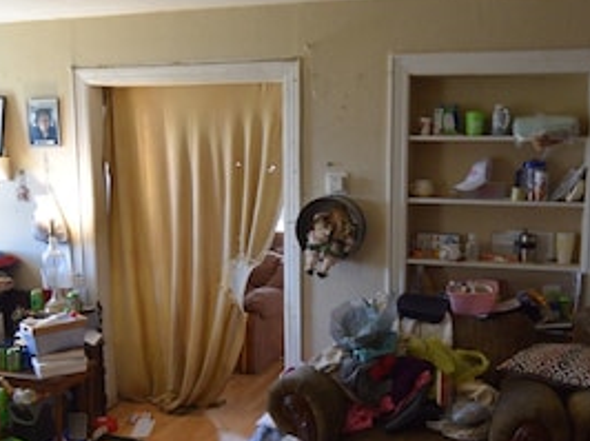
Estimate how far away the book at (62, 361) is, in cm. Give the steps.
Endpoints: (33, 368), (87, 358)
True size: about 27.8 cm
Size in the image = sqrt((87 - 33)^2 + (368 - 358)^2) = 55 px
Focal length: about 620 px
Depth = focal length * true size / size in the image = 620 * 27.8 / 55 = 313.4 cm
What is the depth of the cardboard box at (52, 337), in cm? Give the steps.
Endpoints: (17, 338), (88, 326)
True size: about 36.2 cm
Size in the image = sqrt((88 - 17)^2 + (338 - 326)^2) = 72 px
Depth = focal length * true size / size in the image = 620 * 36.2 / 72 = 311.7 cm
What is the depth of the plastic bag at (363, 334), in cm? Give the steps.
Endpoints: (329, 329), (397, 329)
True size: about 29.8 cm
Size in the image = 397 - 329 = 68 px
Depth = focal length * true size / size in the image = 620 * 29.8 / 68 = 271.7 cm
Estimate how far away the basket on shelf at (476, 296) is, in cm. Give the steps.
Endpoints: (445, 294), (500, 294)
True size: about 25.0 cm
Size in the image = 500 - 445 = 55 px
Depth = focal length * true size / size in the image = 620 * 25.0 / 55 = 281.8 cm
